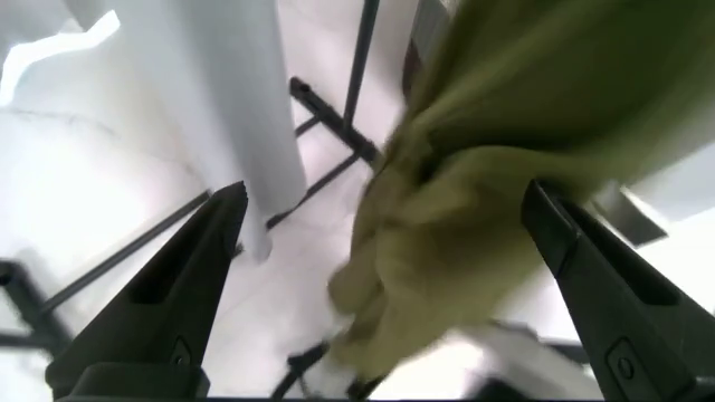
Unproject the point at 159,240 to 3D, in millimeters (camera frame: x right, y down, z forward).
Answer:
(-400, 79, 739)

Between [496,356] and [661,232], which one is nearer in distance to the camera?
[496,356]

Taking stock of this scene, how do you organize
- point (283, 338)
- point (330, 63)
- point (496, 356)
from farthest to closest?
point (330, 63)
point (283, 338)
point (496, 356)

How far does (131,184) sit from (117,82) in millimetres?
299

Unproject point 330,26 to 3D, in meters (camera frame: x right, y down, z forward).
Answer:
(-0.074, -0.523, 1.076)

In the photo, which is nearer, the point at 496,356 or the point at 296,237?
the point at 496,356

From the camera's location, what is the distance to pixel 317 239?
31.46 inches

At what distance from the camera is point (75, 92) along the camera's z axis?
0.87m

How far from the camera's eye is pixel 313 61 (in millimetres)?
1006

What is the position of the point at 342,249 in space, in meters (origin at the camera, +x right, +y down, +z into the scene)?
(-0.027, 0.105, 0.800)

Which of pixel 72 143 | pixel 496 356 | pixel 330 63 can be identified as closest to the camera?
pixel 496 356

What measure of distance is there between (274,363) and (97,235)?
1.459ft

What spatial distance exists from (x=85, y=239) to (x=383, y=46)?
0.90 meters

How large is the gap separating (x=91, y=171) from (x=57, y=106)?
20.6 centimetres

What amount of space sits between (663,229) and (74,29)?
1.50 meters

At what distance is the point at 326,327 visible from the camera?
2.369 ft

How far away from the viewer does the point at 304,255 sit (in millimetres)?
781

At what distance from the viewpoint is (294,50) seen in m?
1.01

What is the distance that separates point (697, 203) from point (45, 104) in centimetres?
146.4

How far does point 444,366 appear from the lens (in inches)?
18.97

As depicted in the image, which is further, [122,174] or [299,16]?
[299,16]

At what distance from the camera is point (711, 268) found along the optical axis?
871mm

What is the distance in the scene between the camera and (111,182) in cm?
78.4
